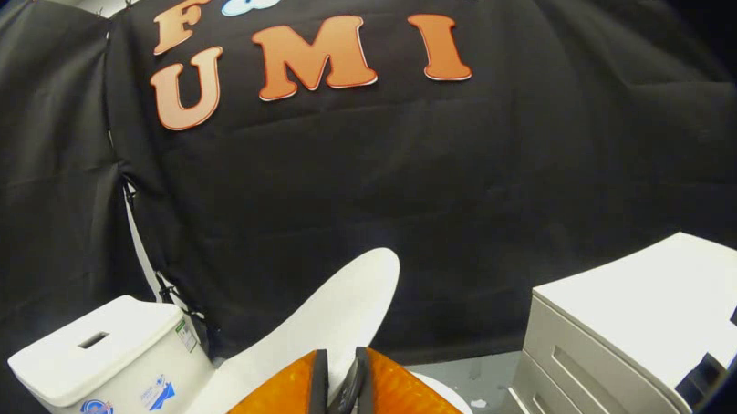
How far apart, point to point, are the cistern at x=112, y=371 and the spot at pixel x=317, y=226?

87.9 cm

the cistern at x=112, y=371 or the spot at pixel x=85, y=255 nearer to camera

the cistern at x=112, y=371

Give an estimate of the distance between the spot at pixel x=302, y=116 and the spot at pixel x=538, y=55.

98.7 cm

